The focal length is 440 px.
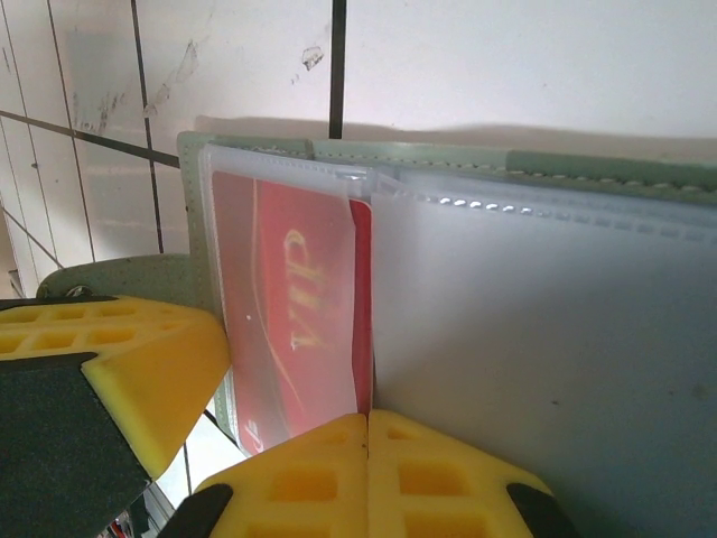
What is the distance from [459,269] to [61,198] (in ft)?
0.947

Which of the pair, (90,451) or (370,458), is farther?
(90,451)

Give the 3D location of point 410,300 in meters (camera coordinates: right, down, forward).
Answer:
(0.009, 0.005, 0.079)

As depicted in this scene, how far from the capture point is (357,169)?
0.081 meters

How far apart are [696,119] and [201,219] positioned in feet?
0.382

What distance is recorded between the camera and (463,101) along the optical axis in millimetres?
70

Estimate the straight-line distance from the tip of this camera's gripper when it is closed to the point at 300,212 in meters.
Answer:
0.050

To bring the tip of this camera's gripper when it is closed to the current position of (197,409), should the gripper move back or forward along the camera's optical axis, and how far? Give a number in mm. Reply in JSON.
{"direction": "forward", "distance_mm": 26}

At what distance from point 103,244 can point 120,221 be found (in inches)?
1.56

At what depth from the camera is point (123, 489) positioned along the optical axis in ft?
0.342

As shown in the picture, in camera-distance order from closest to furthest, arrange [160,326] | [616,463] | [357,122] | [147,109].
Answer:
[616,463], [357,122], [160,326], [147,109]

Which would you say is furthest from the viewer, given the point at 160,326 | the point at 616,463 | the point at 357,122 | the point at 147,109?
the point at 147,109

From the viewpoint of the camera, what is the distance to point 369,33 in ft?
0.263

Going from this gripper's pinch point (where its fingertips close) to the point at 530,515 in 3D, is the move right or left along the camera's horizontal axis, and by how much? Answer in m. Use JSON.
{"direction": "right", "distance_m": 0.020}

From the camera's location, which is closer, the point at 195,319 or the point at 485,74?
the point at 485,74

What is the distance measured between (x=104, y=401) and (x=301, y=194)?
0.064 meters

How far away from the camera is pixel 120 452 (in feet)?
0.335

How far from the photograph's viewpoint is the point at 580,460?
2.52 inches

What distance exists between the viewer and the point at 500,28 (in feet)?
0.208

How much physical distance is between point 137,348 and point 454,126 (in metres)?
0.085

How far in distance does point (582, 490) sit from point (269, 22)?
10.9cm

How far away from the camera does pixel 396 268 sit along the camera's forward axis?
0.079 metres

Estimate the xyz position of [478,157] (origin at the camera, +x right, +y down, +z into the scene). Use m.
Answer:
(0.019, -0.018, 0.069)

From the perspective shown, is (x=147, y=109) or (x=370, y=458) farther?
(x=147, y=109)

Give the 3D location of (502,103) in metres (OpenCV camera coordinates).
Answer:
(0.022, -0.025, 0.066)

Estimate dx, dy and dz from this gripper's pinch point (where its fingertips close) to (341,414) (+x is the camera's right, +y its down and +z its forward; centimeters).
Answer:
(-0.6, -0.3, 0.7)

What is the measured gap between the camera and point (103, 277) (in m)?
0.141
